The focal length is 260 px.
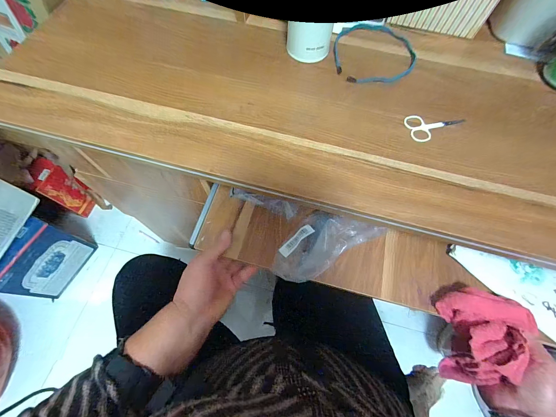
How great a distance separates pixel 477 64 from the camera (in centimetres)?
39.7

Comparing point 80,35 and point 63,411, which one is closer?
point 63,411

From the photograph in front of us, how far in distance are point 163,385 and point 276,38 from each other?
491 millimetres

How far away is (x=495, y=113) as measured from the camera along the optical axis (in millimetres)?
359

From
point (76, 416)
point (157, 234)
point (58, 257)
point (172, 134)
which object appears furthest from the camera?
point (157, 234)

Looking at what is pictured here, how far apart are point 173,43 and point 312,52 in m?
0.221

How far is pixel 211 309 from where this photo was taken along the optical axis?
12.90 inches

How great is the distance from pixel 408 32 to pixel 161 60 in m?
0.398

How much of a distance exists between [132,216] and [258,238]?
33.49 inches

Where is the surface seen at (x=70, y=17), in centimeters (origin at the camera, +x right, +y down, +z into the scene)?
(-35.0, -32.1, 43.6)

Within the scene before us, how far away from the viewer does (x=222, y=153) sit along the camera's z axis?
32.1cm

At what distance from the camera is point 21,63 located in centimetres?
37.5

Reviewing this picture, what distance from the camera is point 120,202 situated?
1.007 meters

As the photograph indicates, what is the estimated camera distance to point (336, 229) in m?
0.365

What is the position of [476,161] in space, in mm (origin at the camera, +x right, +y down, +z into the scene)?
(249, -59, 326)

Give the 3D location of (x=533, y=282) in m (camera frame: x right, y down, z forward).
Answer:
(0.354, 0.103, 0.360)

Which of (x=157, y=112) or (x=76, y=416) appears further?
(x=157, y=112)

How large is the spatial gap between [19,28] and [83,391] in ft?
2.034

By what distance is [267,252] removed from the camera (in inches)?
14.71

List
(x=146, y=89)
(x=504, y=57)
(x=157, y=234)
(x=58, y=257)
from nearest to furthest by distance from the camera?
(x=146, y=89) < (x=504, y=57) < (x=58, y=257) < (x=157, y=234)

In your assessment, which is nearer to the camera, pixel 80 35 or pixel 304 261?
pixel 304 261

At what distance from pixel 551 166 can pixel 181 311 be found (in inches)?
19.45

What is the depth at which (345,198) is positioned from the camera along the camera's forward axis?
30.1cm
